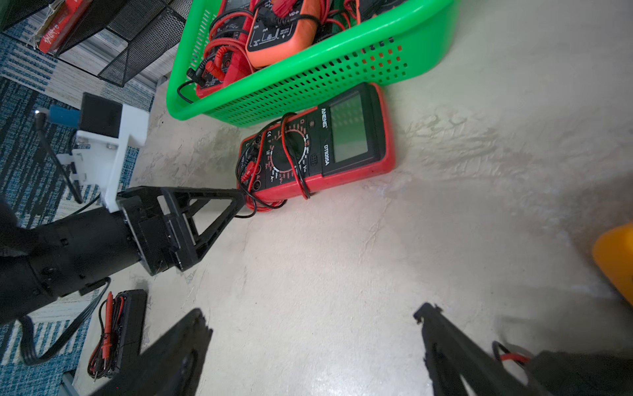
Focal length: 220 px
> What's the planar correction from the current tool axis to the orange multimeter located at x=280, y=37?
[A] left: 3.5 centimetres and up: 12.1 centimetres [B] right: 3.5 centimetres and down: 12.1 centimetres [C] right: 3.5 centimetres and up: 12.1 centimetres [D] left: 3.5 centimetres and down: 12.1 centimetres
A
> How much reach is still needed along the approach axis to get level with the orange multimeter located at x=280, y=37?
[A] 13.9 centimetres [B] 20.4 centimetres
B
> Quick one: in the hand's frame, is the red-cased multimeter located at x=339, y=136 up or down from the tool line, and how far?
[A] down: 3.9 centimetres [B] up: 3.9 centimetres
B
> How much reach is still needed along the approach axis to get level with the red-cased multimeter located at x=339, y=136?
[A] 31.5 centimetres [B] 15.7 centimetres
B
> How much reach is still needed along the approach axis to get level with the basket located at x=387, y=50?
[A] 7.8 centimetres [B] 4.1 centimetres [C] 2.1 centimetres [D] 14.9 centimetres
D
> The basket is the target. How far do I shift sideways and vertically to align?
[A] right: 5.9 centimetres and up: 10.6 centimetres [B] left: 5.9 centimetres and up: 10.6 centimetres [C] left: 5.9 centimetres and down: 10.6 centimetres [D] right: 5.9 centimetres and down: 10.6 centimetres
A
